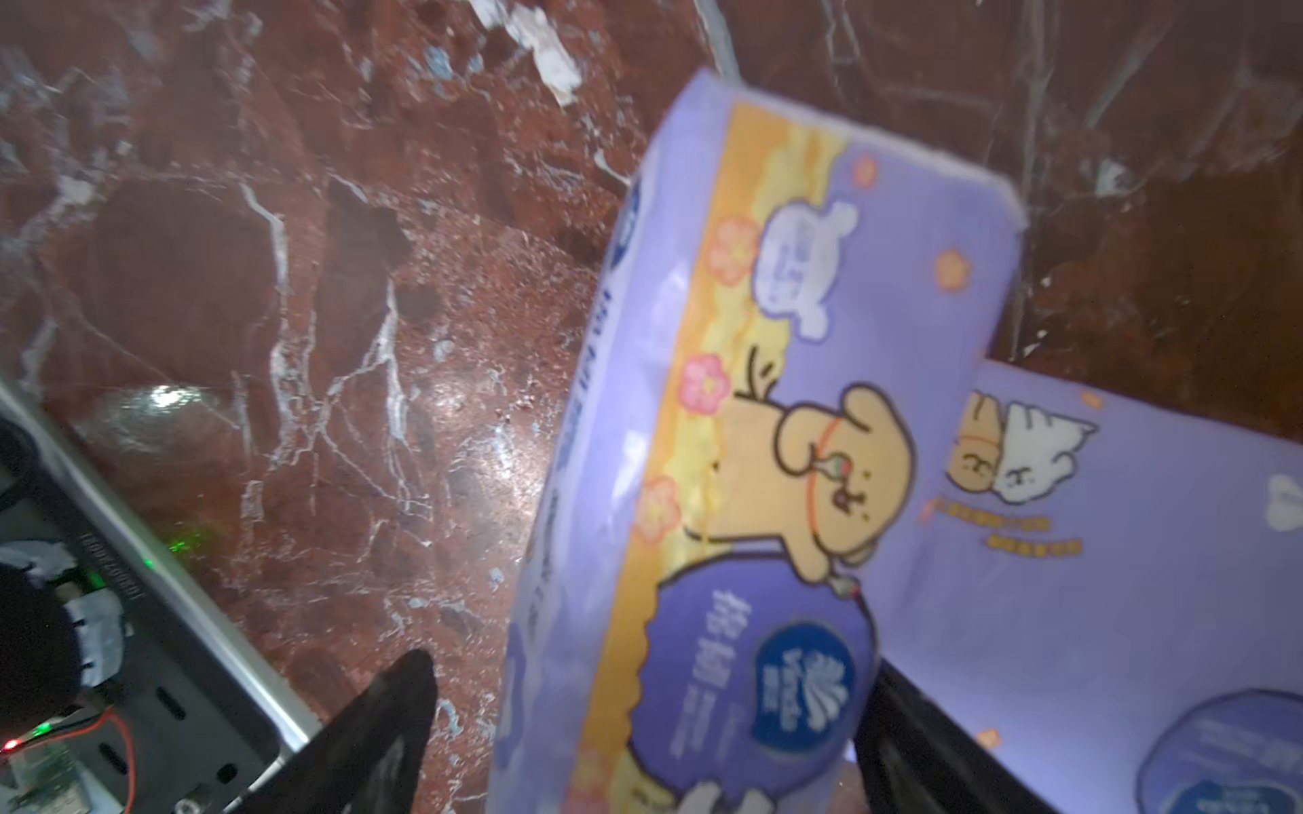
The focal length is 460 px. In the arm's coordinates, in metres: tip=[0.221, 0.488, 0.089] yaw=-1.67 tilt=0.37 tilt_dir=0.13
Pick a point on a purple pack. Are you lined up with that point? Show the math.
Purple pack: at (740, 458)
Where the gripper would land: (639, 670)
Offset right in the picture ≈ 0.016 m
Offset up in the picture ≈ 0.048 m
Picture right, in the arm's axes = (cos(yaw), sin(yaw)) = (cos(-1.67), sin(-1.67)) = (-0.099, -0.995)
Picture up, in the arm's axes = (-sin(yaw), cos(yaw)) = (0.995, -0.099)
Move = offset right × picture right + offset up × picture up = 0.016 × (-0.099, -0.995) + 0.048 × (0.995, -0.099) = (0.046, -0.021) m
New position = tip + move = (0.221, 0.488) + (0.046, -0.021) = (0.267, 0.467) m
Distance to move = √(0.046² + (-0.021)²) = 0.051 m
Lined up (within 0.02 m)? 0.051 ≥ 0.02, so no
